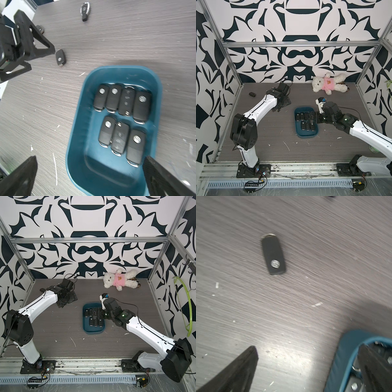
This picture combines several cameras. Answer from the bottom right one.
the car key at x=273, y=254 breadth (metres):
0.035
